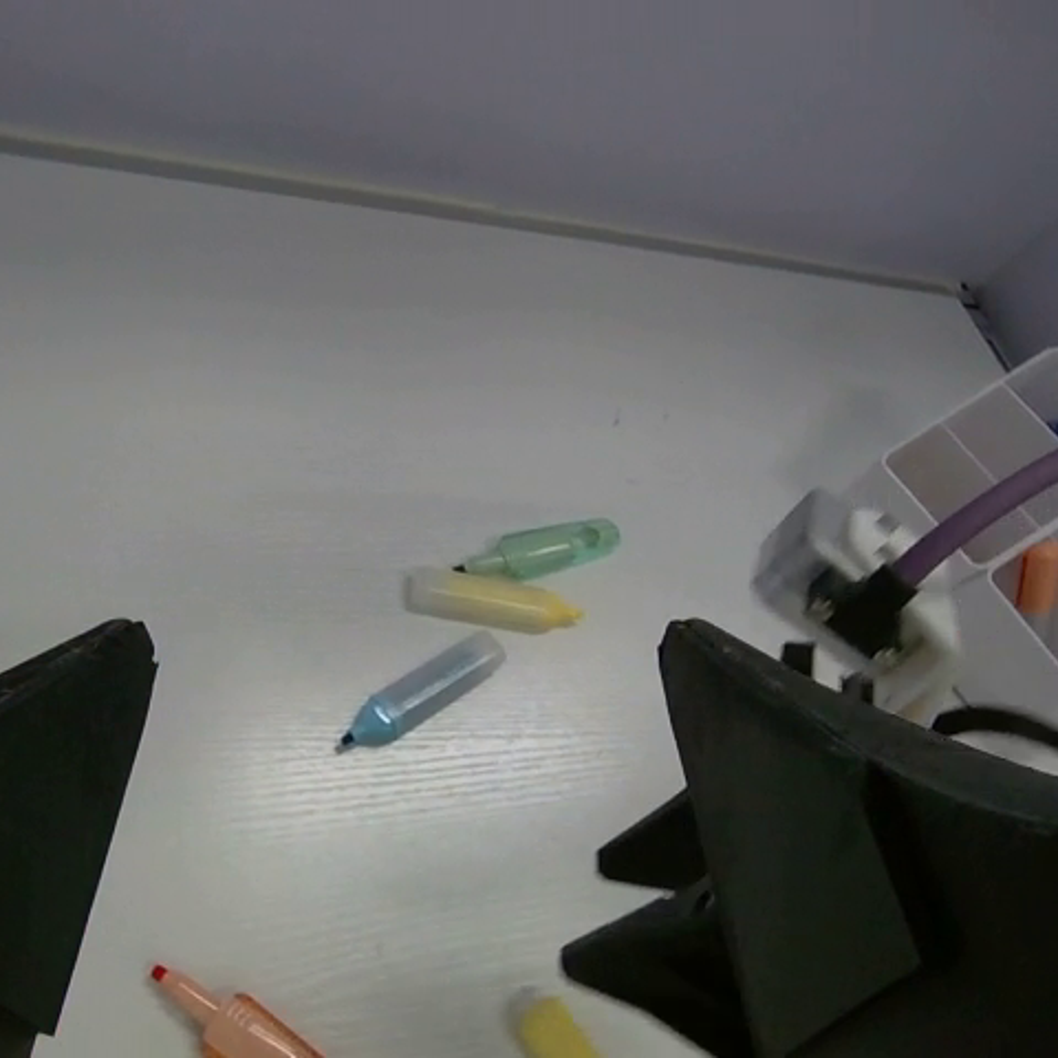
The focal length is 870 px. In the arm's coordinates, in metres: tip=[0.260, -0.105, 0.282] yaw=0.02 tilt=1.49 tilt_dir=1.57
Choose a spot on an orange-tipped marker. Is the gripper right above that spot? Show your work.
Orange-tipped marker: at (239, 1026)
Where the gripper would land: (236, 927)
Error right in the image ≈ 0.004 m
Error up in the image ≈ -0.038 m
Image right, in the arm's axes = (cos(yaw), sin(yaw)) = (cos(0.02), sin(0.02)) = (1.000, 0.020)
Image up, in the arm's axes = (-sin(yaw), cos(yaw)) = (-0.020, 1.000)
Move = error right · image right + error up · image up = 0.004 · (1.000, 0.020) + (-0.038) · (-0.020, 1.000) = (0.005, -0.038) m
Target = tip + move = (0.260, -0.105) + (0.005, -0.038) = (0.265, -0.143) m
Distance to move = √(0.005² + (-0.038)²) = 0.038 m
Lined up (within 0.02 m)? 0.038 ≥ 0.02, so no
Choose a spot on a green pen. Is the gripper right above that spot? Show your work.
Green pen: at (536, 552)
Where the gripper would land: (236, 927)
Error right in the image ≈ 0.148 m
Error up in the image ≈ 0.212 m
Image right, in the arm's axes = (cos(yaw), sin(yaw)) = (cos(0.02), sin(0.02)) = (1.000, 0.020)
Image up, in the arm's axes = (-sin(yaw), cos(yaw)) = (-0.020, 1.000)
Move = error right · image right + error up · image up = 0.148 · (1.000, 0.020) + 0.212 · (-0.020, 1.000) = (0.144, 0.215) m
Target = tip + move = (0.260, -0.105) + (0.144, 0.215) = (0.404, 0.110) m
Distance to move = √(0.144² + 0.215²) = 0.259 m
Lined up (within 0.02 m)? 0.259 ≥ 0.02, so no
